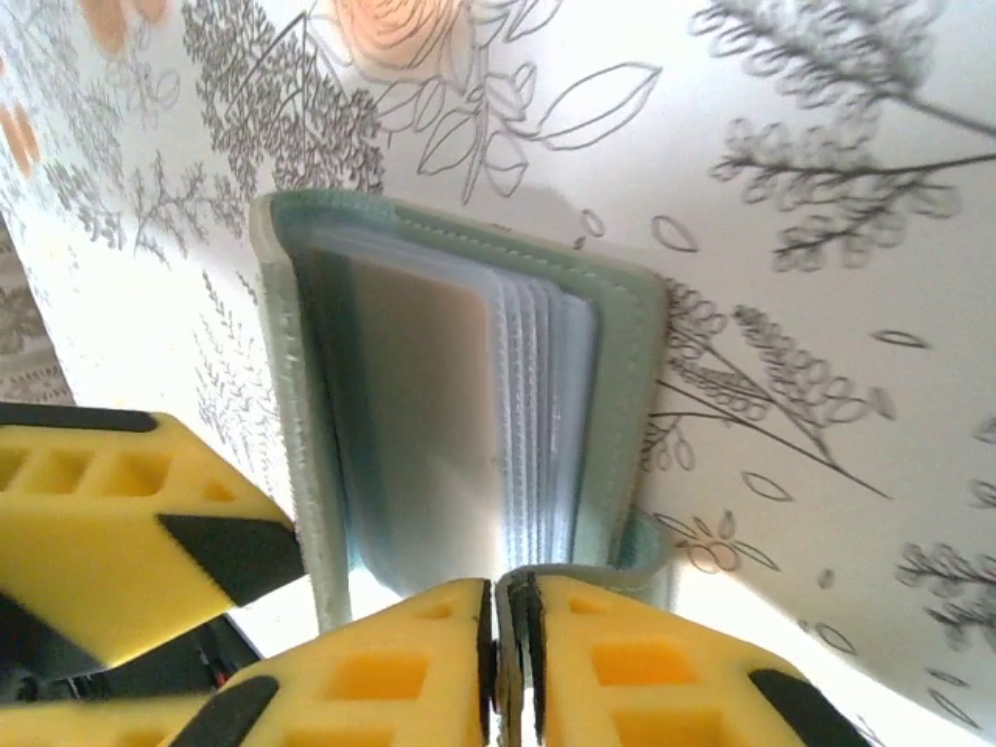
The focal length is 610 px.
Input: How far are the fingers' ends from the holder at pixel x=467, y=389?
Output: Around 3.5 centimetres to the holder at pixel x=467, y=389.
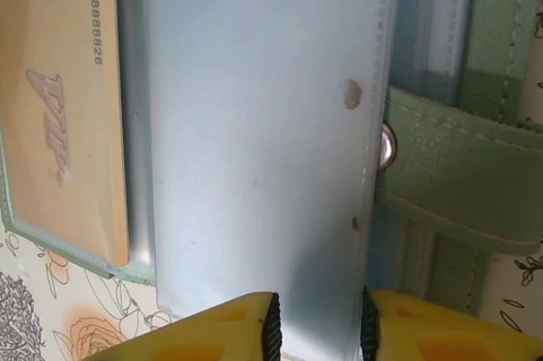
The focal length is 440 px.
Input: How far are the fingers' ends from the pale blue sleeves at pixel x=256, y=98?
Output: Around 4.6 centimetres to the pale blue sleeves at pixel x=256, y=98.
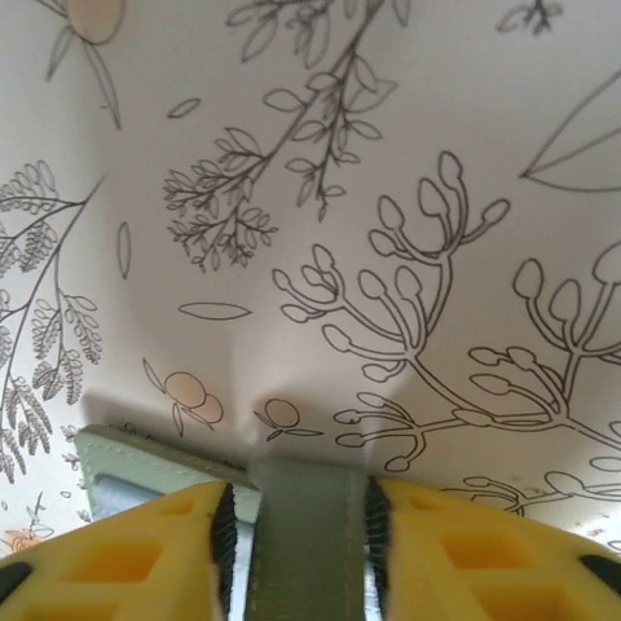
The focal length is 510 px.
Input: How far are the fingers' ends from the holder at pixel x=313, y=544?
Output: Around 0.8 centimetres to the holder at pixel x=313, y=544.
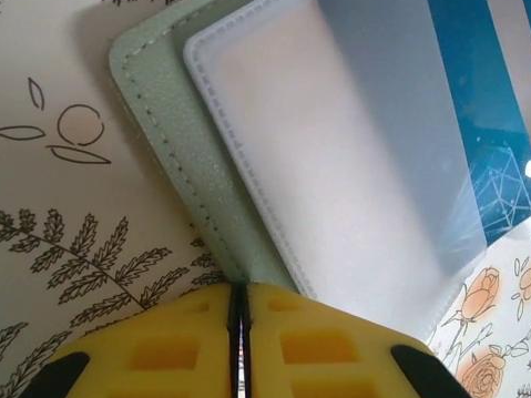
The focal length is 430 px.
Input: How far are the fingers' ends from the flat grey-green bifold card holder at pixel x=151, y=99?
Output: Around 4.8 centimetres to the flat grey-green bifold card holder at pixel x=151, y=99.
